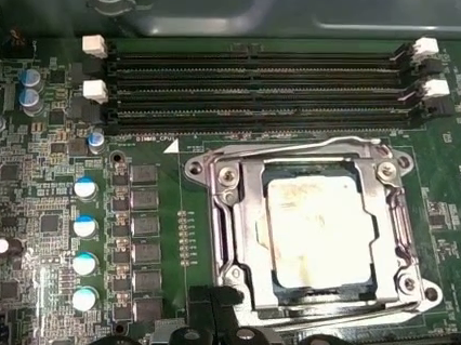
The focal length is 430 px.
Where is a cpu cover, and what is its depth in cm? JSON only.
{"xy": [220, 202], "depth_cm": 17.3}
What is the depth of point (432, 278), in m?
0.178
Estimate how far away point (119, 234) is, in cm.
16.9
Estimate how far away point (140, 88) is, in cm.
18.6
